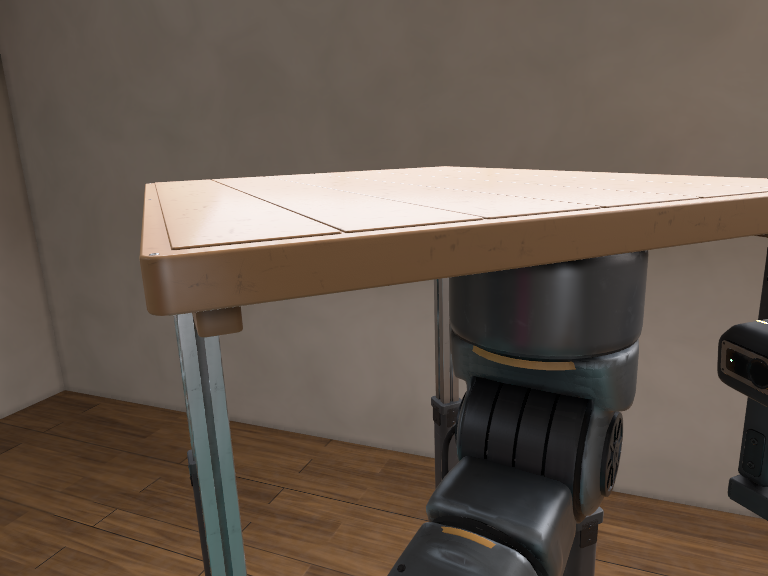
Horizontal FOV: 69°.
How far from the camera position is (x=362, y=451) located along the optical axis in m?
2.90

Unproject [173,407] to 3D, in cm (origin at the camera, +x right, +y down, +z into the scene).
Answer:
(-129.7, 73.6, 344.7)

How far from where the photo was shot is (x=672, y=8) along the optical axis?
198.2 cm

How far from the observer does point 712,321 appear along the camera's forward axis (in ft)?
7.13

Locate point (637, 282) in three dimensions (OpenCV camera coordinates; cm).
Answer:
(17.7, -0.4, 39.1)

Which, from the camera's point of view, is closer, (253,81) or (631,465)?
(631,465)

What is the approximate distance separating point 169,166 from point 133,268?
0.69m

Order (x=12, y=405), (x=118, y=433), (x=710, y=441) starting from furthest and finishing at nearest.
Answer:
1. (x=12, y=405)
2. (x=118, y=433)
3. (x=710, y=441)

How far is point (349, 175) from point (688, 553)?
2.07m

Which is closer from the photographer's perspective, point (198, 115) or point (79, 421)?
point (198, 115)

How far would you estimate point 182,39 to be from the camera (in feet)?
9.15

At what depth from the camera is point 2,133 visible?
10.923 feet

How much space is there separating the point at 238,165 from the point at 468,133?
1.20 metres

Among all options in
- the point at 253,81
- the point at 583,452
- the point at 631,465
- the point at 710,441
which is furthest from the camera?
the point at 253,81

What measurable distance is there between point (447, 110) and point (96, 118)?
6.669 ft

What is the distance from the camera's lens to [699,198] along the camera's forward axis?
413mm

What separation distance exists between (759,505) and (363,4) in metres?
2.40

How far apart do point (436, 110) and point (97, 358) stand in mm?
2694

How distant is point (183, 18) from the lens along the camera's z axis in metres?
2.76

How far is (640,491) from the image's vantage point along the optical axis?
8.025 ft

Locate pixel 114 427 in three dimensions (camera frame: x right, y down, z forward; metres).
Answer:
(-1.572, 0.814, 3.262)

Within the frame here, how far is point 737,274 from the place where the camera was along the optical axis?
2.10 meters

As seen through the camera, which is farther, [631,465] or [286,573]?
[631,465]
